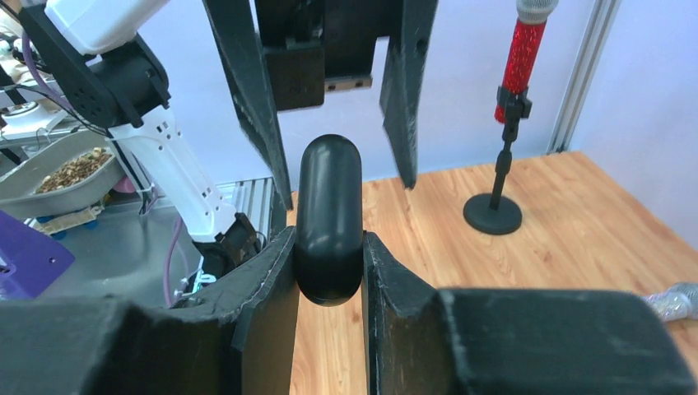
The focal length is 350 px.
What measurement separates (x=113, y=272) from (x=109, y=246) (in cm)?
8.7

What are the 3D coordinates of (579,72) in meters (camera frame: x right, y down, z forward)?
(0.516, -0.273, 0.772)

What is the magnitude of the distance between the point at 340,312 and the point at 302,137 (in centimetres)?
41.5

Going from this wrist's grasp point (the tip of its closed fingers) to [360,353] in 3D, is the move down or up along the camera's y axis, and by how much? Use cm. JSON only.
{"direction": "down", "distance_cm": 21.4}

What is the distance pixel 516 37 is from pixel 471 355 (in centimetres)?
58.8

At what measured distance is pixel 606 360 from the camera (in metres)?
0.030

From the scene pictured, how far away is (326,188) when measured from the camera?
4.80 inches

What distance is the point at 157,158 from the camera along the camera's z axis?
0.441m

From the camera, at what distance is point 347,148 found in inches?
5.19

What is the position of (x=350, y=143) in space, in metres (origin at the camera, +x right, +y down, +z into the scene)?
(0.002, -0.020, 0.134)

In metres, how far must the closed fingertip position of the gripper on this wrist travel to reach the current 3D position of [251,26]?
0.111

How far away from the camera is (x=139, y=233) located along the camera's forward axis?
763mm

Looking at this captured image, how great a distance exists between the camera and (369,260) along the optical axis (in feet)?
0.346

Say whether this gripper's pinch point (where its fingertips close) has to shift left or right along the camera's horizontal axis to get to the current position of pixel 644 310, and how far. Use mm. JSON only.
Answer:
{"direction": "right", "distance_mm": 34}

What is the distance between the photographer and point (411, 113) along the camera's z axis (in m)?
0.203

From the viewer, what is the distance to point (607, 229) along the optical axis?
25.62 inches

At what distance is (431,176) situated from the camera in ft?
2.690

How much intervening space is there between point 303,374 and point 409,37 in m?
0.470

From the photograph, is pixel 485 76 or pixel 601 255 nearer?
pixel 601 255

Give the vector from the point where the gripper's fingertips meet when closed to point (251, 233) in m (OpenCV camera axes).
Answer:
(-0.145, 0.043, 0.420)

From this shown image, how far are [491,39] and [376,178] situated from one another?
400mm

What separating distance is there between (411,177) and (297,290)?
110mm

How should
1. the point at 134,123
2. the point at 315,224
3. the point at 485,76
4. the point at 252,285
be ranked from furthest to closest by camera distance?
the point at 485,76 → the point at 134,123 → the point at 315,224 → the point at 252,285

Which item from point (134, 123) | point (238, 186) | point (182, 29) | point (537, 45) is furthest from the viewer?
point (238, 186)

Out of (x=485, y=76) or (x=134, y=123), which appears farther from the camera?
(x=485, y=76)

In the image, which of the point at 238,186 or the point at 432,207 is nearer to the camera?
the point at 432,207

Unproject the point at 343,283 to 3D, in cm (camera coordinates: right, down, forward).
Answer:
(-0.1, 2.9, 11.5)
